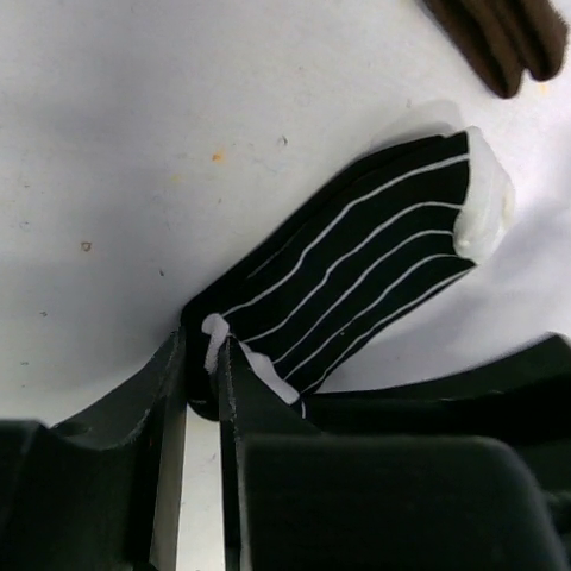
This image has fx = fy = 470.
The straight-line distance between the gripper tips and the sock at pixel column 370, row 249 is 7.0 cm.
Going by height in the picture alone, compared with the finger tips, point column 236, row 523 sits lower.
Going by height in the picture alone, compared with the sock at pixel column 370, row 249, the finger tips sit lower.
